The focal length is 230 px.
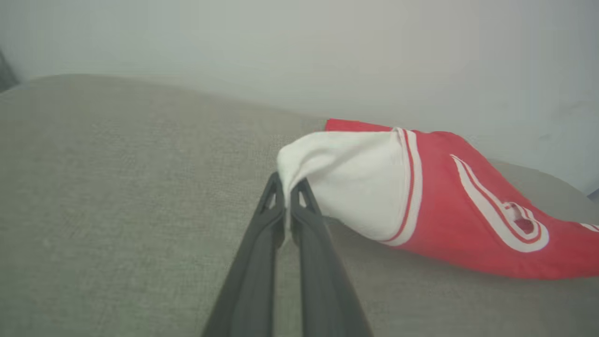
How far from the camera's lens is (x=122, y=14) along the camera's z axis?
1.395ft

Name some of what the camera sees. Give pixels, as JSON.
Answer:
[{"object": "garment", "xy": [467, 225]}]

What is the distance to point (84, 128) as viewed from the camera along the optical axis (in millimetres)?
240

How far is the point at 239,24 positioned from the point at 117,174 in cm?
37.0

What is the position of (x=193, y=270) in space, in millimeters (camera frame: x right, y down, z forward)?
(-74, 79, 163)

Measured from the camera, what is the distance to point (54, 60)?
0.476 metres

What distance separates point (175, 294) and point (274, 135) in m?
0.215

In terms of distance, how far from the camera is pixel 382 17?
0.440 m

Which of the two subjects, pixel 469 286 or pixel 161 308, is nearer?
pixel 161 308

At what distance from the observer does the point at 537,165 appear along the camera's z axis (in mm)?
709

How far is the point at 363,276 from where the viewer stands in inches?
7.55

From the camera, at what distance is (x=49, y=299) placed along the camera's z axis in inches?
5.09

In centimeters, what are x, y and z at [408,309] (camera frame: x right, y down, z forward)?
(8.9, 12.0, 18.1)

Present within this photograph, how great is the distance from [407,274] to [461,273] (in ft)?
0.214

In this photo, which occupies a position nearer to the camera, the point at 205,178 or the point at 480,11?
the point at 205,178

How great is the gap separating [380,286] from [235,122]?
257 millimetres

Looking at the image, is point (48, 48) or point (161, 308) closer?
point (161, 308)

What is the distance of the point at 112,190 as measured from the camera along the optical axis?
19.3 cm
